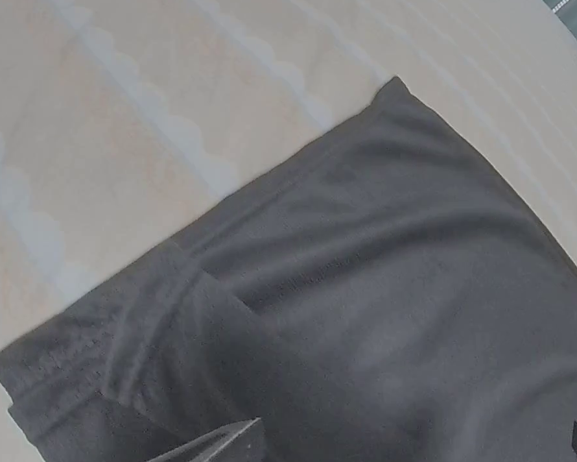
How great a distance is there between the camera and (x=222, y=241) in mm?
152

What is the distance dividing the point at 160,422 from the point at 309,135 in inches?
6.19

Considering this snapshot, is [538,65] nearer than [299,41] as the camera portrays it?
No

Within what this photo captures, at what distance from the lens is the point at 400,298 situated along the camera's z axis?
163 millimetres

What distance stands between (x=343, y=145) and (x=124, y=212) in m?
0.12

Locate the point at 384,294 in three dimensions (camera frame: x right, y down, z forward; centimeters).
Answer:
(4.7, 3.1, 16.1)

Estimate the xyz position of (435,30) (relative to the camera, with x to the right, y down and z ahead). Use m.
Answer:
(0.143, -0.224, 0.316)

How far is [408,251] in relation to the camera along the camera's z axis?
0.17 metres

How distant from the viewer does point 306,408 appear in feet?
0.42

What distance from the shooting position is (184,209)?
0.16 m

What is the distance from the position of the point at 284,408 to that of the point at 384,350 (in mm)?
55

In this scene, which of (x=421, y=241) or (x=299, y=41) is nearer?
(x=421, y=241)

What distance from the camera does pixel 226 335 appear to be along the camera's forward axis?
0.13m

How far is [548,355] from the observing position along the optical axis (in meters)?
0.17

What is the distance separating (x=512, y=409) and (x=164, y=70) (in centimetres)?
27.8

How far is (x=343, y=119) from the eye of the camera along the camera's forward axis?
209 millimetres

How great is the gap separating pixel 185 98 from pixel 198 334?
12.1 centimetres

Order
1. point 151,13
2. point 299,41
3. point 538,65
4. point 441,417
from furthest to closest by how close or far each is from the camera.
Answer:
1. point 538,65
2. point 299,41
3. point 151,13
4. point 441,417

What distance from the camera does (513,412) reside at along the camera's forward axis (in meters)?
0.15

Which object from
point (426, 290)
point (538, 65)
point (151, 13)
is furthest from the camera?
point (538, 65)

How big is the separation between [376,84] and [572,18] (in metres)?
1.45

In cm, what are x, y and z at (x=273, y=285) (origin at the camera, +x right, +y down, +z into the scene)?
(-0.7, 2.3, 14.9)

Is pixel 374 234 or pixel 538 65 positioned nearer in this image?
pixel 374 234
